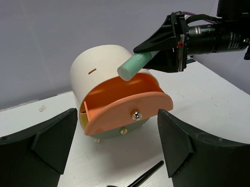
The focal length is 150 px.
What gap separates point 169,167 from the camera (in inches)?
4.33

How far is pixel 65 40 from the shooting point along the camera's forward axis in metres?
0.55

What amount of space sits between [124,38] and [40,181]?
0.64m

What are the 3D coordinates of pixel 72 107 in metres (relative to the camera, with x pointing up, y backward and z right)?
(-0.049, -0.604, -0.196)

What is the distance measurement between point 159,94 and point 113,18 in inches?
15.96

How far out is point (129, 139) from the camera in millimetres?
507

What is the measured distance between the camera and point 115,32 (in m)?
0.62

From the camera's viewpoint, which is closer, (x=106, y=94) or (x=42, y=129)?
(x=42, y=129)

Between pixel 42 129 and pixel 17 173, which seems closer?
pixel 17 173

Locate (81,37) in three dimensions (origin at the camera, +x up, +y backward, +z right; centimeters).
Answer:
(21.6, -57.1, -15.0)

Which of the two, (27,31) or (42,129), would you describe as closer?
(42,129)

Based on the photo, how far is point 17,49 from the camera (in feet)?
1.66

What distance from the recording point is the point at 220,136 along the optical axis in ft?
1.70

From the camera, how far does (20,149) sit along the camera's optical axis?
6.8 cm

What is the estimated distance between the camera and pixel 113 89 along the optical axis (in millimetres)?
411

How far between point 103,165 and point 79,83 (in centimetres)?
24.8

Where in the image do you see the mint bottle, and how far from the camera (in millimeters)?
(134,65), 280 millimeters

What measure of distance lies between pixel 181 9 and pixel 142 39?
0.713 ft
